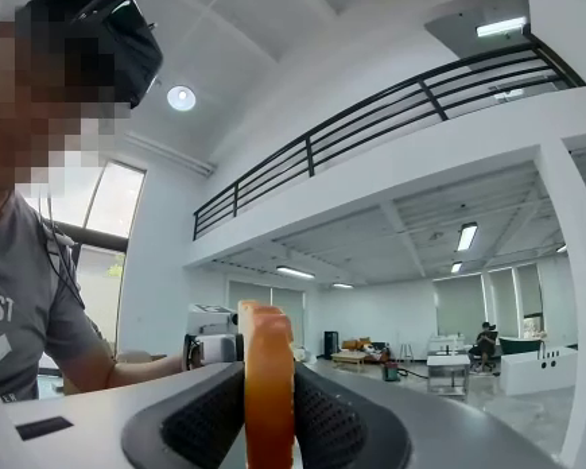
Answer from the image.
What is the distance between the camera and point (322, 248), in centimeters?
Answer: 378.0
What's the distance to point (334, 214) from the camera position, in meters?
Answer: 2.070
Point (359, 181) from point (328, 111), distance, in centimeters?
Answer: 155.6
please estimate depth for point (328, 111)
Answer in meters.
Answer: 2.748
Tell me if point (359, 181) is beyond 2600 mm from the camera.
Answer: no
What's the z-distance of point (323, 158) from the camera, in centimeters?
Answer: 242.0
